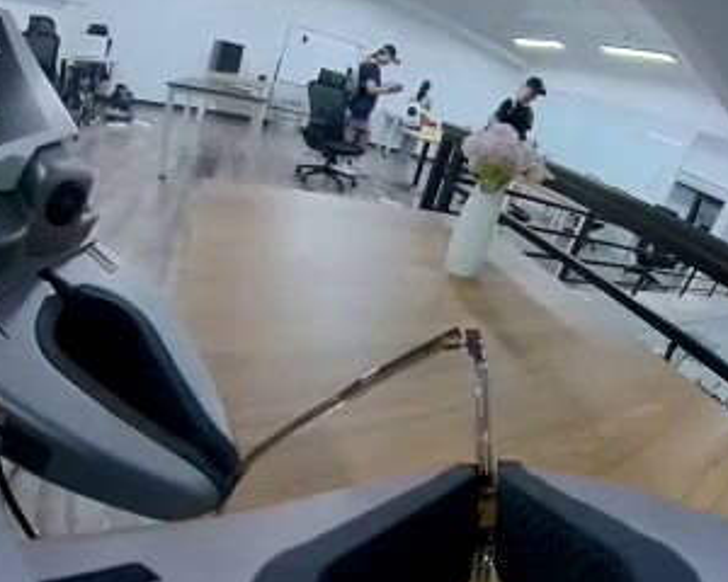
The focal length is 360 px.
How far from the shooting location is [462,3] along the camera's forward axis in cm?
482.0

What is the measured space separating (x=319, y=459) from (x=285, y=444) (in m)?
0.032

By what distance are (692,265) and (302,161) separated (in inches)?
176.81

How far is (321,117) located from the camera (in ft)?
12.046

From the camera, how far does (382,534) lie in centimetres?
7.2

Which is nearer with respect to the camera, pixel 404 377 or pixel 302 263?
pixel 404 377

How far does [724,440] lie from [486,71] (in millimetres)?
6319

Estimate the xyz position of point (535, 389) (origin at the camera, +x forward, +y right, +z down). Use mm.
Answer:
(429, 215, 132)

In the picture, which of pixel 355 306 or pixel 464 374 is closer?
pixel 464 374

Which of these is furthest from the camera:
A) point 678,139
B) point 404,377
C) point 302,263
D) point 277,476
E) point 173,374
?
point 678,139

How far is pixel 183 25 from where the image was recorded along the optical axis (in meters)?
4.655

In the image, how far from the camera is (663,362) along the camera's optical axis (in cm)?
54.2

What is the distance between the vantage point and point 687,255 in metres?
0.580

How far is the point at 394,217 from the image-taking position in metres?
0.932

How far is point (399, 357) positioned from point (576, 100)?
19.302 feet

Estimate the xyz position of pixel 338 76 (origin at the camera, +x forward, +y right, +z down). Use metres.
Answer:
(3.627, -0.370, -2.224)

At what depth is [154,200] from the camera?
278.0cm

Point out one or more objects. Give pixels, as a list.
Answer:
- glasses (484,415)
